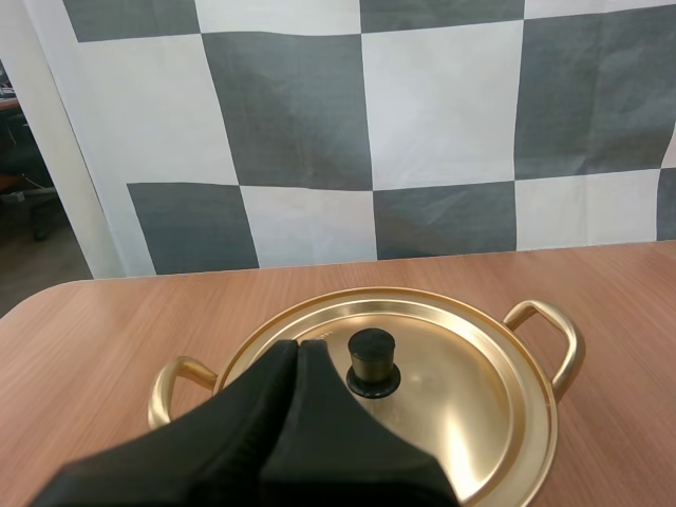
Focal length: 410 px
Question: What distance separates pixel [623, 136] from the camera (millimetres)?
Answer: 428 mm, roughly.

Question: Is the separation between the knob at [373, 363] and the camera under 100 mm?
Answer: no

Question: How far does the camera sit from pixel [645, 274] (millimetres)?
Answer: Looks like 400 mm.

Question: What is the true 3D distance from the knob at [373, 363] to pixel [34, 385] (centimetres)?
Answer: approx 30.5 cm

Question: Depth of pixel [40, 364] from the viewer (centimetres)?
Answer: Depth: 35.2 cm.

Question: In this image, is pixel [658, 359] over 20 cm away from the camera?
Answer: yes

